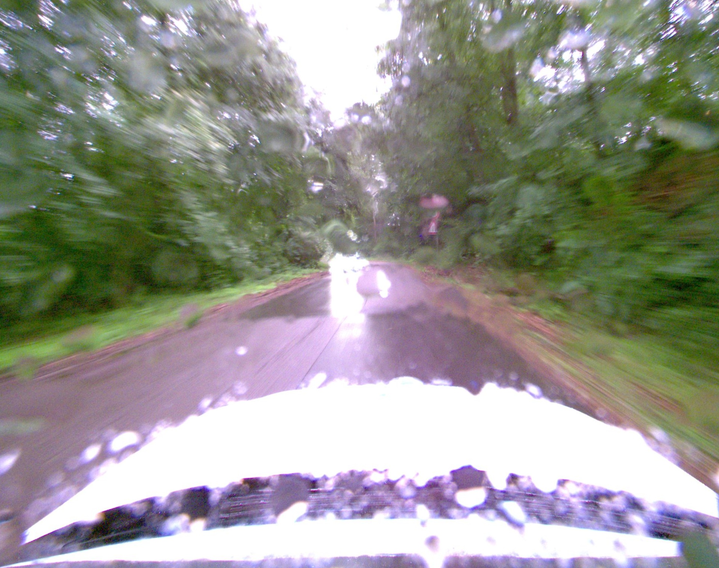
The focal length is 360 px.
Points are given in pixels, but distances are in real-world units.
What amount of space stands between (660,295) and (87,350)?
10199 millimetres

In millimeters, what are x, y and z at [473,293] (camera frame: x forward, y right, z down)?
(11881, 3820, 298)

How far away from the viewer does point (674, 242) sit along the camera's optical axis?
7942 mm

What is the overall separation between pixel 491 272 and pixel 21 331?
549 inches

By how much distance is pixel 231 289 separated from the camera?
14713 mm

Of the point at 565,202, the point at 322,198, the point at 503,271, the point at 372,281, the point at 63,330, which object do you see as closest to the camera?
the point at 63,330

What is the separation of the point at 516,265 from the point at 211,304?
11247mm

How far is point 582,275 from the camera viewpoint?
864cm

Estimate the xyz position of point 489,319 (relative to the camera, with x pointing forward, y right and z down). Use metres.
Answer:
(7.48, 2.73, 0.72)

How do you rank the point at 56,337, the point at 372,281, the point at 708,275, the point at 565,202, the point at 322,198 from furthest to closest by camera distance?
1. the point at 322,198
2. the point at 372,281
3. the point at 565,202
4. the point at 56,337
5. the point at 708,275

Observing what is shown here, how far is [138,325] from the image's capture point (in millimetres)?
8085

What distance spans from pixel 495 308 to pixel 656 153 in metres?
9.17

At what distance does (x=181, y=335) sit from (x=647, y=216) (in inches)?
442

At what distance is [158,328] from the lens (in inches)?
326

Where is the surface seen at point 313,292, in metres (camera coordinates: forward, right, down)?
(14.06, -1.71, 0.29)

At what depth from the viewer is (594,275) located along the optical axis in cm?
818

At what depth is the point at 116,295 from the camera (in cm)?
1144

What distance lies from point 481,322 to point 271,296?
819cm

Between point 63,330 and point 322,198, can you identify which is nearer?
point 63,330

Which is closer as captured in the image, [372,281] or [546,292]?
[546,292]

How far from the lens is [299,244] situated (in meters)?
31.3

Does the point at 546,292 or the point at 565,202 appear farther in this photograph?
the point at 565,202

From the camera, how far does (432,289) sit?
13.5 meters
